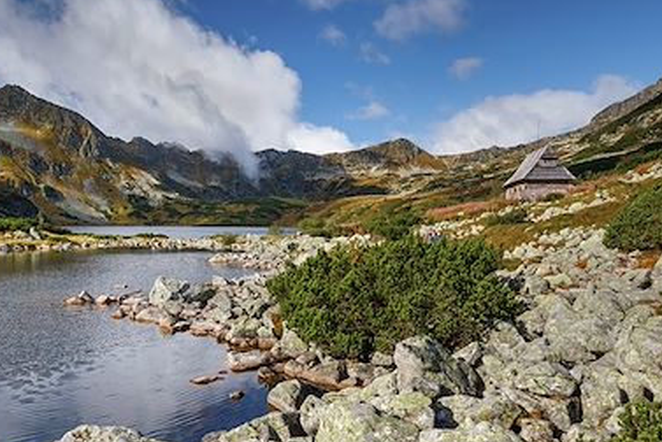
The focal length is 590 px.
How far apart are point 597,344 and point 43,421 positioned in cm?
2645

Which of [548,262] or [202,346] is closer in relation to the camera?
[202,346]

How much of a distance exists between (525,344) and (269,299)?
2742cm

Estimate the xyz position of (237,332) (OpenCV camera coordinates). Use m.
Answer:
(-7.08, 8.53, 44.02)

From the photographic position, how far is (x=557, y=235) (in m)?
61.4

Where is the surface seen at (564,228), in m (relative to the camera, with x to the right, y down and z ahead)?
(24.69, 1.03, 63.39)

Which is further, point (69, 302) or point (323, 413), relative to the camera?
point (69, 302)

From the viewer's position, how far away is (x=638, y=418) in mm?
16063

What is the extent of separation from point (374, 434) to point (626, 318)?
17.9 meters

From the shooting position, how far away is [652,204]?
4973 cm

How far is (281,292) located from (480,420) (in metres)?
26.0

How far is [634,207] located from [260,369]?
115 ft

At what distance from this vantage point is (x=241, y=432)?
802 inches

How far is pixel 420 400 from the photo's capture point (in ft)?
64.5

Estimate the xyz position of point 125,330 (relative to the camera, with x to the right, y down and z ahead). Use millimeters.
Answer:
(-17392, 9353, 48860)

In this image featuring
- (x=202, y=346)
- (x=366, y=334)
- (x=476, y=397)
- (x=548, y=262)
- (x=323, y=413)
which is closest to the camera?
(x=323, y=413)

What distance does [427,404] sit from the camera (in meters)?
19.3

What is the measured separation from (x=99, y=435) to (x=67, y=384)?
60.7ft

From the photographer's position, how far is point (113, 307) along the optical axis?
2338 inches

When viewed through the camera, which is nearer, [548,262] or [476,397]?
[476,397]

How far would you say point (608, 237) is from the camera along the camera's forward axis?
166 ft

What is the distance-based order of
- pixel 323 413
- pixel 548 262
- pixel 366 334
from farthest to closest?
pixel 548 262
pixel 366 334
pixel 323 413

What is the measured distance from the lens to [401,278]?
1499 inches
